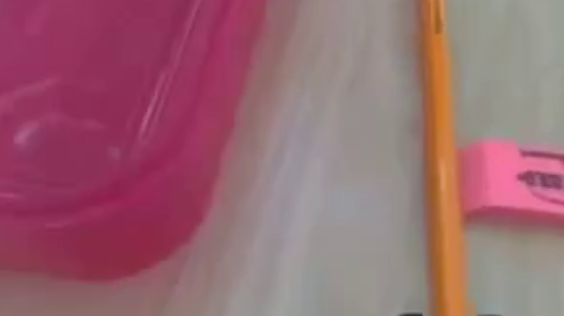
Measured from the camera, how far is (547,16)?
0.634 feet

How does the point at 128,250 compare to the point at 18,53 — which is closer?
the point at 128,250

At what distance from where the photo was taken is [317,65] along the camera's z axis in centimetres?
18.2

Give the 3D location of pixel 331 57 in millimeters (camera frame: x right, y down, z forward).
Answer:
(15, -28, 184)

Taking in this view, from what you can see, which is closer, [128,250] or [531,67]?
[128,250]

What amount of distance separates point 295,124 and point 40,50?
0.07 meters

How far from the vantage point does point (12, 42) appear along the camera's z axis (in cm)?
18.5

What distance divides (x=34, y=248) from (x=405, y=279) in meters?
0.08

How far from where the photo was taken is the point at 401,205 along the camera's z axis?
0.511ft

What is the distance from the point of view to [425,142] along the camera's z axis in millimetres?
165

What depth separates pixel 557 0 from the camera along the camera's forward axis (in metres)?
0.20

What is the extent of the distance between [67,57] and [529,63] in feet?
0.42

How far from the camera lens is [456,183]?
0.15m

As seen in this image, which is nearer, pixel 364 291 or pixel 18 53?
pixel 364 291

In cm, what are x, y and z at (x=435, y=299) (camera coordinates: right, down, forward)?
(3.5, 3.2, 14.0)

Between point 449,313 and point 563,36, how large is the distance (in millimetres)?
103

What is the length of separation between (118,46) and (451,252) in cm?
10.4

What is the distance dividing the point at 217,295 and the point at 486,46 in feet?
0.35

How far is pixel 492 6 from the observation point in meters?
0.20

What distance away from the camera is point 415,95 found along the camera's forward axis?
17.5cm

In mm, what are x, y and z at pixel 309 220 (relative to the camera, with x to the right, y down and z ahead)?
(7, 15, 154)
